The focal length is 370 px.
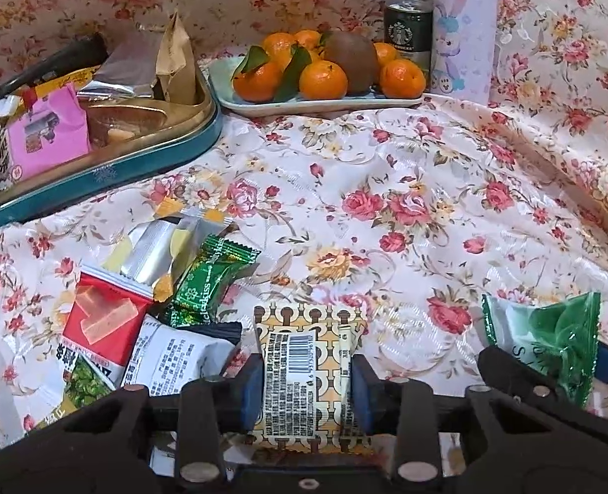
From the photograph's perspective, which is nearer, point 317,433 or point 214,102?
point 317,433

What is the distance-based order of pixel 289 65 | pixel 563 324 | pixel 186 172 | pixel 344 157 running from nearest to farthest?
pixel 563 324, pixel 186 172, pixel 344 157, pixel 289 65

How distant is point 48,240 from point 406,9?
0.371m

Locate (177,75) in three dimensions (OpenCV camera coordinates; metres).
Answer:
(-0.093, -0.128, 0.241)

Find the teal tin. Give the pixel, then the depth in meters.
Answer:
(74, 187), 0.212 meters

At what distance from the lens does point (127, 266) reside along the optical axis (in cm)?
17.7

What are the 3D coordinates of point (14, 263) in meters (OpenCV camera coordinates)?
(-0.193, 0.006, 0.190)

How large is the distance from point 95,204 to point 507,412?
0.763 feet

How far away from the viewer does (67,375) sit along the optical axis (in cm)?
14.4

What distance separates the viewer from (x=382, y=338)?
17.6 centimetres

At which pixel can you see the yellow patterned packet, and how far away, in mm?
[304, 375], 137 mm

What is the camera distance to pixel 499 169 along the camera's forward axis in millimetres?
269

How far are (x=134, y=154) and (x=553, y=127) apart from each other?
357 millimetres

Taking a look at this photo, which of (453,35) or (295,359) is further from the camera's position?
(453,35)

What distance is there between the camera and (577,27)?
0.223 metres

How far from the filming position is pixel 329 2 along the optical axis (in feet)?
1.084

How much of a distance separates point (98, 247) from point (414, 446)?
209 millimetres

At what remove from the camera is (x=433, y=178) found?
248 mm

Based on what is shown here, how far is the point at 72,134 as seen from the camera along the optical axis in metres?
0.221
